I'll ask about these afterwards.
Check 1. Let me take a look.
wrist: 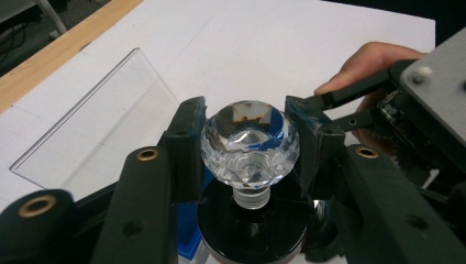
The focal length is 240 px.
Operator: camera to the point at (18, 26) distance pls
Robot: Approx. 159.1 cm
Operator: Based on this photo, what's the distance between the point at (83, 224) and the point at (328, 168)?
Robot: Approx. 7.9 cm
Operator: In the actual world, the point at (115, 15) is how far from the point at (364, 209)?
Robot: Approx. 52.2 cm
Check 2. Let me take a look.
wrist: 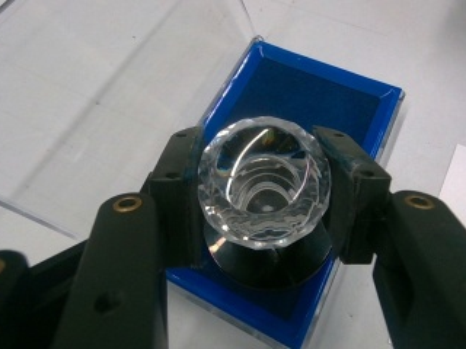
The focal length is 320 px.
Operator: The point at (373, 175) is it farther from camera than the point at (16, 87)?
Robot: No
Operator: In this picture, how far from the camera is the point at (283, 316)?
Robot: Approx. 12.1 cm
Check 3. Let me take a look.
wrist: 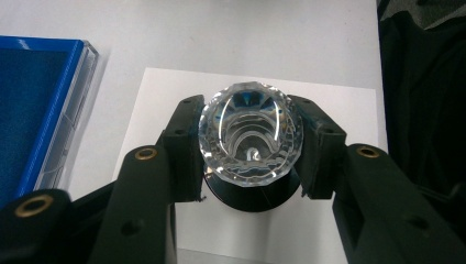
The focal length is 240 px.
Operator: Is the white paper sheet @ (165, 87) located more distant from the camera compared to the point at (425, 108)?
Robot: No
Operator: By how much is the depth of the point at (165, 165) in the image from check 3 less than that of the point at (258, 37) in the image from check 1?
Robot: 30.5 cm
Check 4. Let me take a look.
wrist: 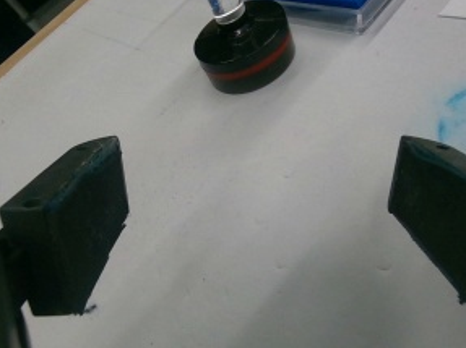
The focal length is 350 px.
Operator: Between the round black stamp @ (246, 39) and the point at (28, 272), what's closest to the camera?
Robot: The point at (28, 272)
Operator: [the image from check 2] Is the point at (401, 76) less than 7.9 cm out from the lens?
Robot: No
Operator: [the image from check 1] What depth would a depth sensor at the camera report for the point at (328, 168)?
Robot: Approx. 8.4 cm
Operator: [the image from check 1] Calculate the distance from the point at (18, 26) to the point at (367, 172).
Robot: Approx. 224.1 cm
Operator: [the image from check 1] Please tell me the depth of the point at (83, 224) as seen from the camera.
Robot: Approx. 6.6 cm
